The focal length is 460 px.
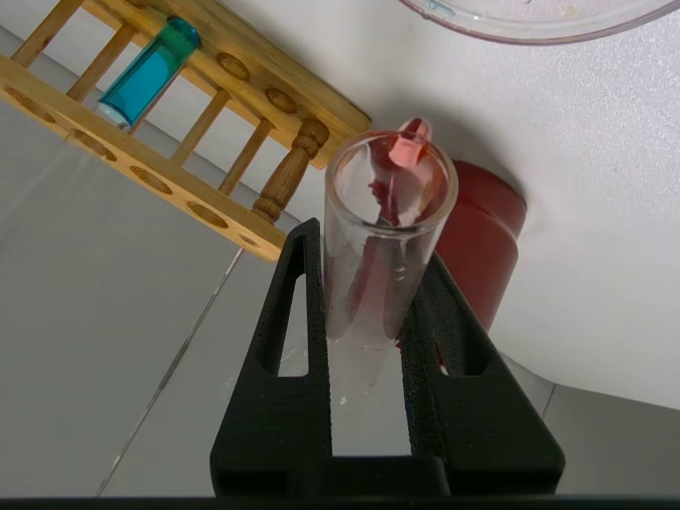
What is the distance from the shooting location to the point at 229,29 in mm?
213

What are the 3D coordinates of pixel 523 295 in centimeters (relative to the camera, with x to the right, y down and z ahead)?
(14.1, 3.1, 35.7)

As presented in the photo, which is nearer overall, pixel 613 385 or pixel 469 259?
pixel 469 259

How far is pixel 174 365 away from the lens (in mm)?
394

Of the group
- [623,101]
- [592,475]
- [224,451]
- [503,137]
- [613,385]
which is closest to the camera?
[224,451]

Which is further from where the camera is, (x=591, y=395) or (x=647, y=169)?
(x=591, y=395)

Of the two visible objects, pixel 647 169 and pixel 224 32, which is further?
pixel 224 32

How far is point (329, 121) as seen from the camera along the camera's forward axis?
0.781 feet

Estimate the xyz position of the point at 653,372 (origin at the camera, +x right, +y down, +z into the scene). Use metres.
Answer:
(0.249, 0.094, 0.374)

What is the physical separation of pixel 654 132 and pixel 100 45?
1.084ft

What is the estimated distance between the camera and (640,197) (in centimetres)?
20.2

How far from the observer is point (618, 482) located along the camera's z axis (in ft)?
1.96

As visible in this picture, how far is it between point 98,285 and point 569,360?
0.43 metres

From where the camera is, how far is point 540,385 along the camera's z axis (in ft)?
1.84

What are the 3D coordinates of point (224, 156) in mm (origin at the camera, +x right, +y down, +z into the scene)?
(-101, -86, 391)

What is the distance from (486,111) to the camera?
0.649 ft

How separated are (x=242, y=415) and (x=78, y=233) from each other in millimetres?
363

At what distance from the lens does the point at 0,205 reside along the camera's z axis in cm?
35.0

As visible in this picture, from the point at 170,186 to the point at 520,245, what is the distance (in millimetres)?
210

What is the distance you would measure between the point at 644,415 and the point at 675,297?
1.537ft

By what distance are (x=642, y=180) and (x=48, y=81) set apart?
42.8 cm

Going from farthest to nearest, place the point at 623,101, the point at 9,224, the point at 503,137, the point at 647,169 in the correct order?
the point at 9,224
the point at 503,137
the point at 647,169
the point at 623,101

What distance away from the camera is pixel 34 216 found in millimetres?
359
